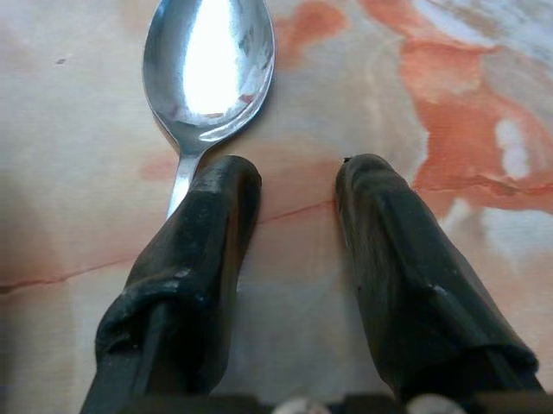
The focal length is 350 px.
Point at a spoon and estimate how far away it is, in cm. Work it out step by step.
Position in the image: (208, 72)
Endpoints: (151, 109), (259, 109)
Span in the image = 259 - 151 = 108 px
Real span ≈ 3.6 cm
Distance = focal length · real span / span in the image = 350 · 3.6 / 108 = 11.7 cm
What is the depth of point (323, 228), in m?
0.10
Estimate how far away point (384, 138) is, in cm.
12.1
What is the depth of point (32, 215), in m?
0.09
